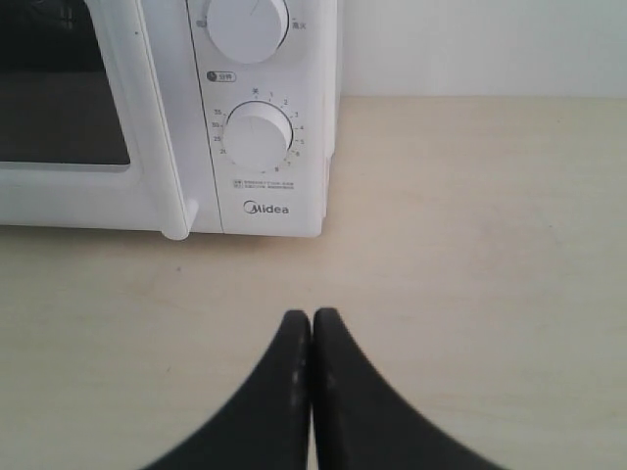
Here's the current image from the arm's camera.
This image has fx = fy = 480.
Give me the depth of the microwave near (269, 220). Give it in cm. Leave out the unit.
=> 37.7
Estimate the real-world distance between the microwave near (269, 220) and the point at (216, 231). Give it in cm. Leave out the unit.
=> 4.8
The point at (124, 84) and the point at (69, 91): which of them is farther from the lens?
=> point at (69, 91)
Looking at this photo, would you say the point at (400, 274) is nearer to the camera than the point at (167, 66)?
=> nope
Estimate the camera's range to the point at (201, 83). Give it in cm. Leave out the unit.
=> 31.4
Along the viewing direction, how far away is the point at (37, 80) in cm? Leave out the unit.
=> 33.7
